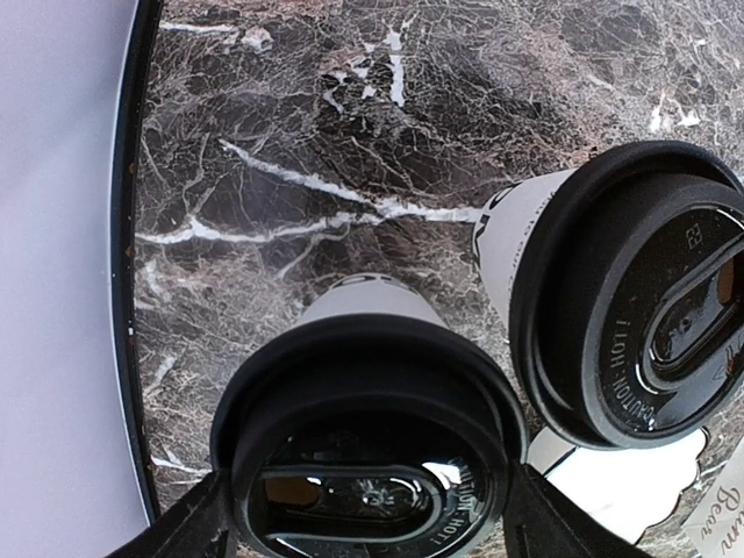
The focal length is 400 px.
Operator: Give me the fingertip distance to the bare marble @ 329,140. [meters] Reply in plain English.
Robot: From the end effector fingertips to the bare marble @ 329,140 it is 0.152 m.
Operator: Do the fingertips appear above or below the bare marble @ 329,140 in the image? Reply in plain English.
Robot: In the image, the fingertips are below the bare marble @ 329,140.
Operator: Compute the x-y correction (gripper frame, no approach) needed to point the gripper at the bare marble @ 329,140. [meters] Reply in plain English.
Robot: The in-plane displacement from the gripper axis to the bare marble @ 329,140 amounts to 0.019 m left and 0.074 m up.
